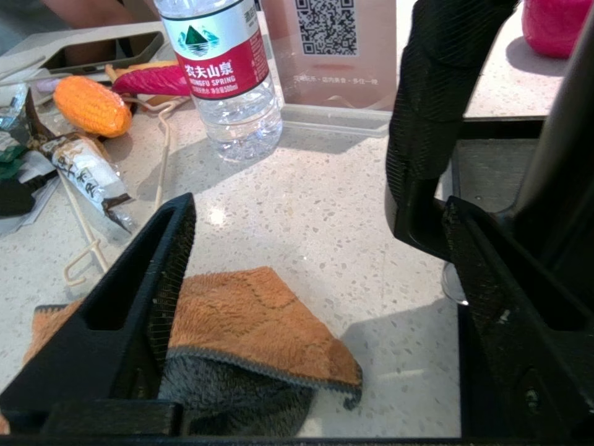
(1) Quick one: depth of the point at (x=8, y=316)? No need to be exact. Tell me briefly.
Solution: Somewhere near 10 inches.
(2) distance from camera to the point at (x=537, y=101)? No need to be exact. Tell me briefly.
Solution: 13 inches.
(3) which is deeper the point at (x=307, y=355) or the point at (x=83, y=288)
Tell me briefly.
Solution: That's the point at (x=83, y=288).
(4) Is the point at (x=352, y=174) or the point at (x=406, y=217) the nearer one? Tell me briefly.
Solution: The point at (x=406, y=217) is nearer the lens.
(5) What's the distance between the point at (x=307, y=355) and the point at (x=537, y=101)? No need to be exact. Tell me briefly.
Solution: 11 inches or so.
(6) dist the point at (x=406, y=217) to the point at (x=352, y=174)? No need to be exact. Tell me briefly.
Solution: About 6 inches apart.
(7) Tell me how far into the scene the point at (x=413, y=134) sits, measured from the camera. No need to be exact. Tell me briefly.
Solution: Roughly 5 inches from the viewpoint.
(8) Straight-line distance, the point at (x=83, y=288) to the point at (x=8, y=316)? No need to be exact. Tell me briefly.
Solution: It comes to 2 inches.
